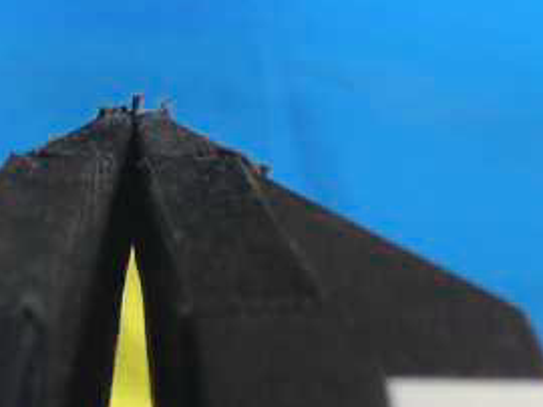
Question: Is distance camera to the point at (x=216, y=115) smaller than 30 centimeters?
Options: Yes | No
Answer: No

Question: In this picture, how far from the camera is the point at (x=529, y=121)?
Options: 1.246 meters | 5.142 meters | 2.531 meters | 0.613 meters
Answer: 0.613 meters

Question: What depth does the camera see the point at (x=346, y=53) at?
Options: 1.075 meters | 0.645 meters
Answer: 0.645 meters

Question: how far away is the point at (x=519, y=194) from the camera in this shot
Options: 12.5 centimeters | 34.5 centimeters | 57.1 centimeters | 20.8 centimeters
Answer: 57.1 centimeters

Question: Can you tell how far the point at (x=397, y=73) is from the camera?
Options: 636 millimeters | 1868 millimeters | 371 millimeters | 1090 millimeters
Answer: 636 millimeters

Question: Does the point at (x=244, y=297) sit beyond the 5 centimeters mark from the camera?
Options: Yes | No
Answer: Yes

